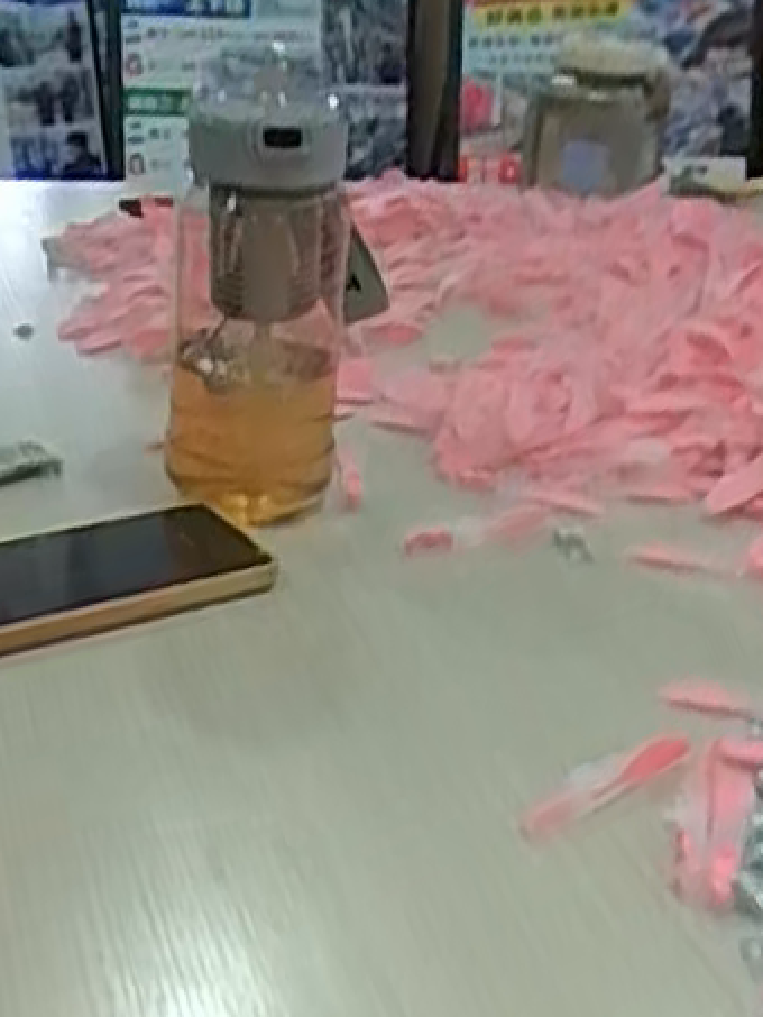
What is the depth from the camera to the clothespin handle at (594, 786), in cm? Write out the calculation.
Opposite edges: (520, 827), (683, 737)
Real size parallel to the image plane ~ 6.6 cm
Size in the image = sqrt((683 - 520)**2 + (827 - 737)**2) = 186 px
Focal length ~ 1430 px
Depth = focal length * real size / size in the image = 1430 * 6.6 / 186 = 50.7 cm
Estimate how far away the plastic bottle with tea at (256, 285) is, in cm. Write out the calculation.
Opposite edges: (271, 41), (247, 528)
Real size parallel to the image plane ~ 23.0 cm
Size in the image = sqrt((271 - 247)**2 + (528 - 41)**2) = 488 px
Depth = focal length * real size / size in the image = 1430 * 23.0 / 488 = 67.4 cm
